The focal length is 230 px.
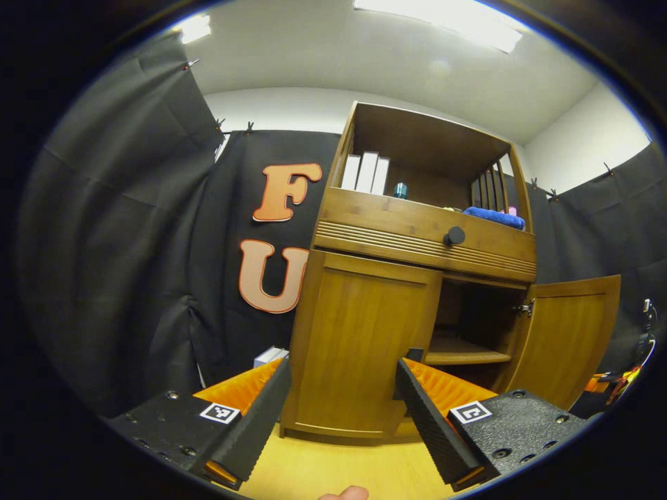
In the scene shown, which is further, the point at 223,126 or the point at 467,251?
the point at 223,126

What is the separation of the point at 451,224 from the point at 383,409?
0.49 metres

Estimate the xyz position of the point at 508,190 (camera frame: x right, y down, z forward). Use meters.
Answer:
(0.845, -0.336, 0.802)

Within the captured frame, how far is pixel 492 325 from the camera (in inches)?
19.25

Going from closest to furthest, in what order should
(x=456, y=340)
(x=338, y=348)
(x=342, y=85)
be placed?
(x=338, y=348)
(x=456, y=340)
(x=342, y=85)

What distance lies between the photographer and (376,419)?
1.168 ft

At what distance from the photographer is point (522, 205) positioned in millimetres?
455

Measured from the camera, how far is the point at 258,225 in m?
0.86

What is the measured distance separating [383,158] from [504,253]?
425 millimetres

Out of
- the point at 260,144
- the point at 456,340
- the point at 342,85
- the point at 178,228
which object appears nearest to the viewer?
the point at 456,340

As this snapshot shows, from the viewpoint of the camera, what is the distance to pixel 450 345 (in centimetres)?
52.7

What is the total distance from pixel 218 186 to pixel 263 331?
75.4cm

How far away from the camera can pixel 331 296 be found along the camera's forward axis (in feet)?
1.34

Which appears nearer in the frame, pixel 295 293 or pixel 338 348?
pixel 338 348

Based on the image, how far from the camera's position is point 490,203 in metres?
0.64

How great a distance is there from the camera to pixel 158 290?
65.1 centimetres

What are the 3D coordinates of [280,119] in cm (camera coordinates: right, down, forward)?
(-45.1, -120.6, 149.5)

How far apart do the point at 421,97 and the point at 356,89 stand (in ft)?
2.01

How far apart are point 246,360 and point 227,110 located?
2267mm

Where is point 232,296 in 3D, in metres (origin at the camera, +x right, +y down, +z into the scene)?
(-0.431, 0.219, 0.856)

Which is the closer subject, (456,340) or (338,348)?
(338,348)

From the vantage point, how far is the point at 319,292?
41.0cm

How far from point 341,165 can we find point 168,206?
0.69m
